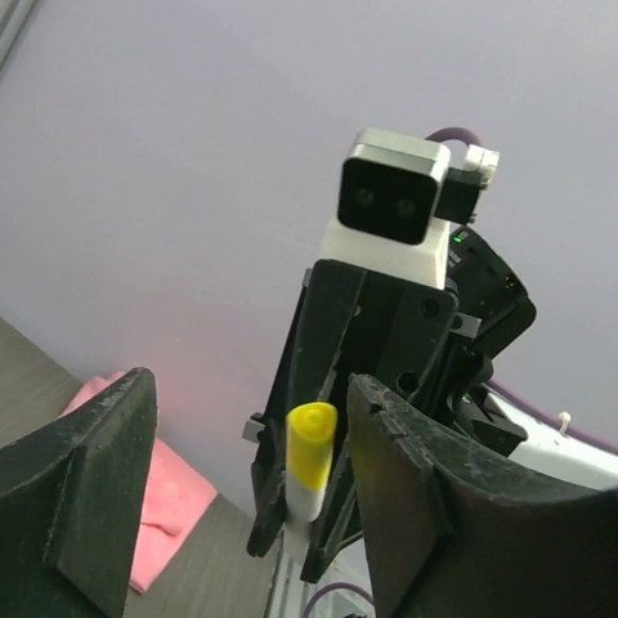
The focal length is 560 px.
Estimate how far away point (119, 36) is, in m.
0.710
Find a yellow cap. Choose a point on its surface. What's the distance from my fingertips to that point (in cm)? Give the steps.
Where the fingertips would meet: pixel (249, 379), depth ≈ 14.9 cm
Yellow cap: pixel (312, 444), depth ≈ 14.1 cm
Forward = object depth − fingertip depth = 14.1 − 14.9 = -0.8 cm
Right of the fingertips ≈ 1.6 cm
Down from the fingertips ≈ 1.6 cm
Distance = √(forward² + right² + down²) = √((-0.8)² + 1.6² + 1.6²) = 2.4 cm
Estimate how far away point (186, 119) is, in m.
0.721
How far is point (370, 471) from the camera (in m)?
0.117
